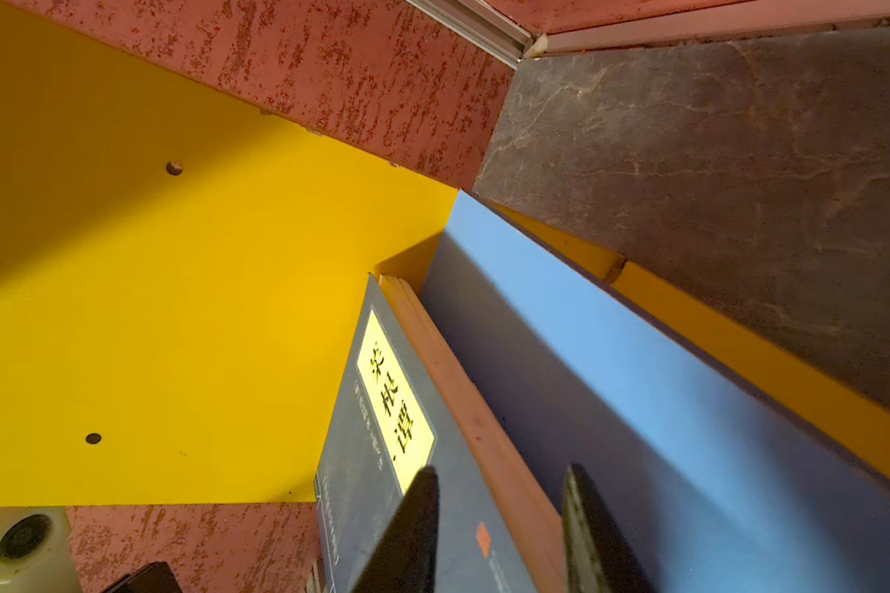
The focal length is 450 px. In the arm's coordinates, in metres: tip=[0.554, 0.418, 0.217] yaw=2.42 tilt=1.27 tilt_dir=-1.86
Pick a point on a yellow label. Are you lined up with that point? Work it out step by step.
Yellow label: pixel (400, 417)
Going straight down, the gripper lands at: (634, 505)
Offset right in the image ≈ -0.089 m
Offset up in the image ≈ 0.034 m
Image right, in the arm's axes = (cos(yaw), sin(yaw)) = (cos(2.42), sin(2.42)) = (-0.751, 0.661)
Image up, in the arm's axes = (-sin(yaw), cos(yaw)) = (-0.661, -0.751)
Move = offset right × image right + offset up × image up = -0.089 × (-0.751, 0.661) + 0.034 × (-0.661, -0.751) = (0.044, -0.084) m
Goal = tip + move = (0.554, 0.418) + (0.044, -0.084) = (0.598, 0.334) m
Distance to move = √(0.044² + (-0.084)²) = 0.095 m
Lined up (within 0.02 m)? 0.095 ≥ 0.02, so no
